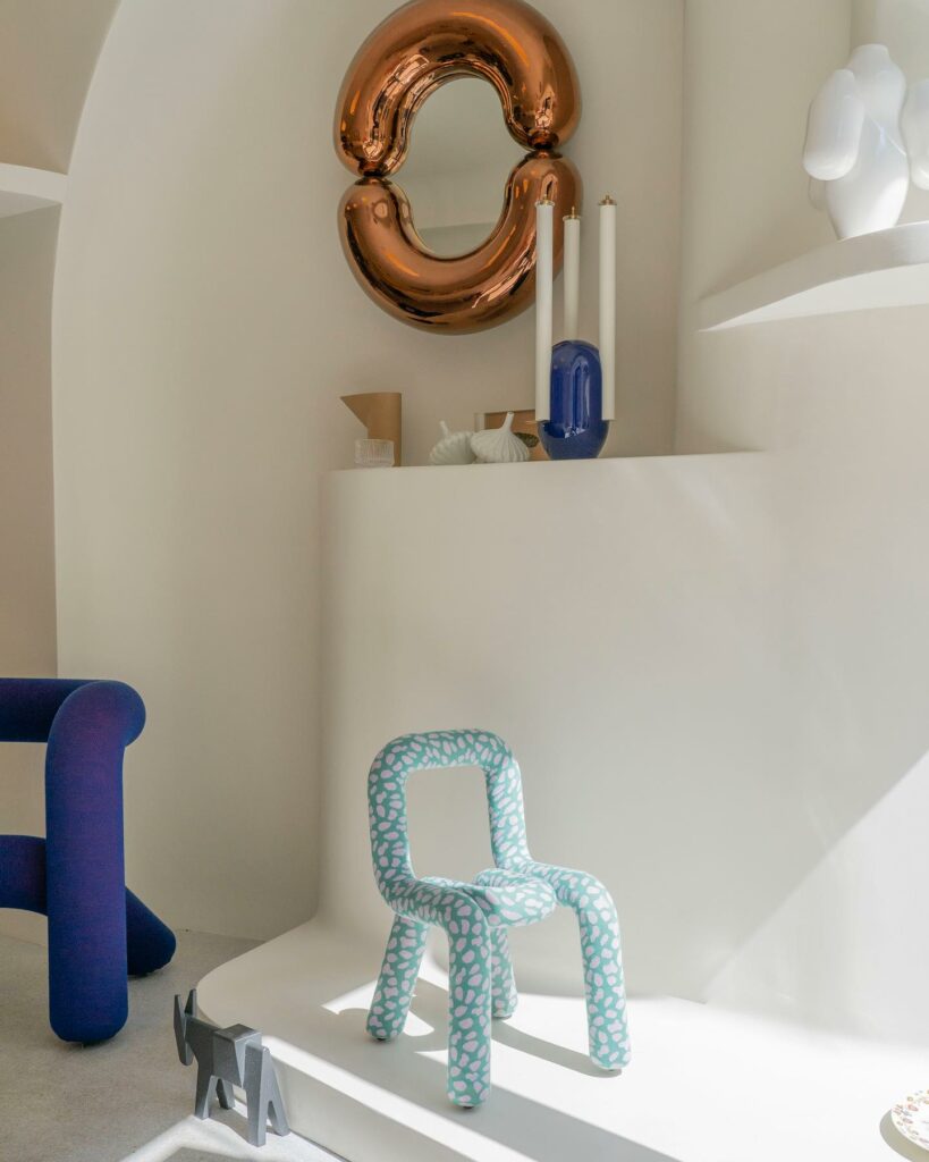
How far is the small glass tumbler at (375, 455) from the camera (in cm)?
239.6
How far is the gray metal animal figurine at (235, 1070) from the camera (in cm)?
181.5
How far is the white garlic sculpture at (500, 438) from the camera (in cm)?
216.4
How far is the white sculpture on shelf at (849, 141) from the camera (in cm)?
157.1
